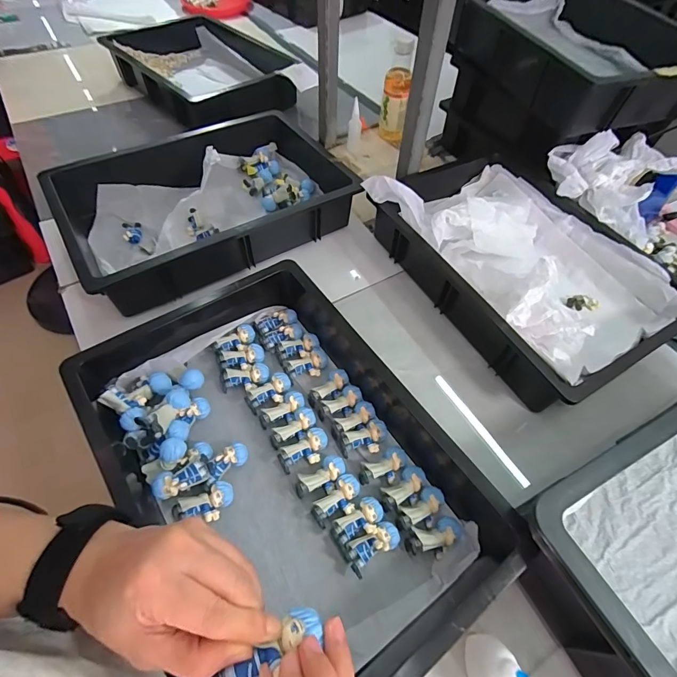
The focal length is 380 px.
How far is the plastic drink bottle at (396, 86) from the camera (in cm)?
87.8
